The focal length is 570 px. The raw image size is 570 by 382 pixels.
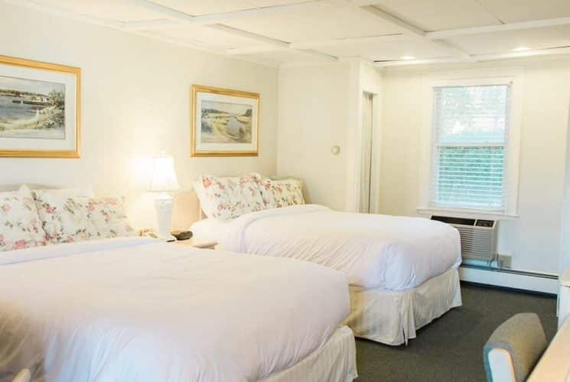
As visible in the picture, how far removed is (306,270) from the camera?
3068mm

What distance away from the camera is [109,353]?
210 cm

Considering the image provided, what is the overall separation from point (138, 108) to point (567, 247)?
12.1ft

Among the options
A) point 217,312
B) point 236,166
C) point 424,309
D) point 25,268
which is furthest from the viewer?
point 236,166

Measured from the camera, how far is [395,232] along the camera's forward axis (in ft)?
14.2

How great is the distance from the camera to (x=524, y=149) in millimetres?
5660

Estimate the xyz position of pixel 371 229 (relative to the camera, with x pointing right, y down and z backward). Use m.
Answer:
(0.67, 0.30, -4.40)

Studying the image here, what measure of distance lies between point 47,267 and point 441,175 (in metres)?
4.37

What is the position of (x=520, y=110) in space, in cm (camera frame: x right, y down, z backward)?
(232, -80, -563)

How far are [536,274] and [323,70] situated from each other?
118 inches

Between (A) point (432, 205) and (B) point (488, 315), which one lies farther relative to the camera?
(A) point (432, 205)

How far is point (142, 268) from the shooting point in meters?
3.00

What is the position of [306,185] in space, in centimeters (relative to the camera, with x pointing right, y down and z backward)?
(24, -6, -627)

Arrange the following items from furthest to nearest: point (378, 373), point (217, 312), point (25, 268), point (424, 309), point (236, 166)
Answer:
point (236, 166) → point (424, 309) → point (378, 373) → point (25, 268) → point (217, 312)

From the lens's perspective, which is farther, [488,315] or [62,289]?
[488,315]

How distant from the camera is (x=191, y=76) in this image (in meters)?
5.17

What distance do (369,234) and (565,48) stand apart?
8.72 feet

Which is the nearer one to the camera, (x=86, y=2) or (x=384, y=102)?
(x=86, y=2)

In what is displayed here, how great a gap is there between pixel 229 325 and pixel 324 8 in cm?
230

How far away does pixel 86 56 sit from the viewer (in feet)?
13.8

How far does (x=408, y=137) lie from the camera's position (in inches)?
248

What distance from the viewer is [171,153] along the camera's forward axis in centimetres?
501

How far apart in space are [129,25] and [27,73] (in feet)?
2.82
